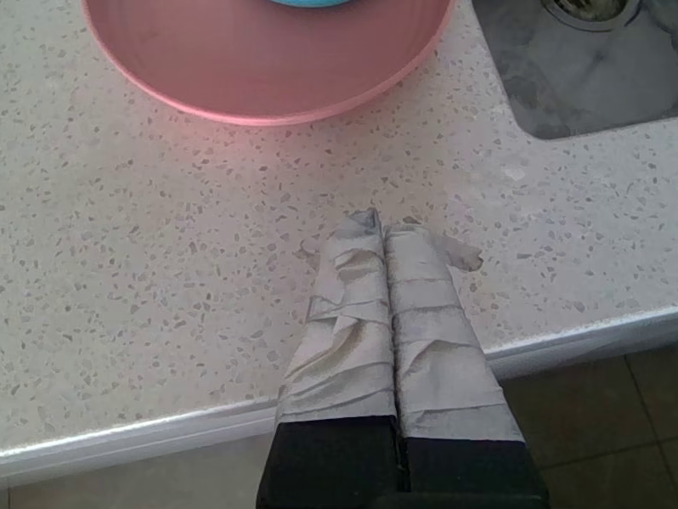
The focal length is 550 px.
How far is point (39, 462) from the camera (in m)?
0.255
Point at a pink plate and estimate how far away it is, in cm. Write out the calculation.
Location: (251, 61)
Edge pixels: (95, 35), (440, 35)
Apparent span = 440 − 95 = 345 px
Real span ≈ 16.5 cm
Distance = focal length × real span ÷ apparent span = 550 × 16.5 ÷ 345 = 26.3 cm
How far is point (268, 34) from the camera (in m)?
0.298
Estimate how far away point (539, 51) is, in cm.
30.4
